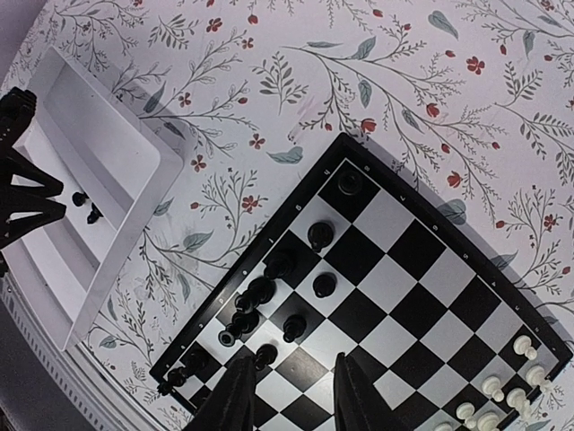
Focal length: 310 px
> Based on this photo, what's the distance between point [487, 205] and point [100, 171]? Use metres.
0.356 metres
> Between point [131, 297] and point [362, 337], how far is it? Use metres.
0.220 metres
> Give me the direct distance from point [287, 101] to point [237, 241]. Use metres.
0.120 metres
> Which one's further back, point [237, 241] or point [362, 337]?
Point [237, 241]
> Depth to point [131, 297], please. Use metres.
0.271 metres
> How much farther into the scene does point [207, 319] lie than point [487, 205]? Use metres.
0.033 metres
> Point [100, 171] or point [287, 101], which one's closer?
Point [287, 101]
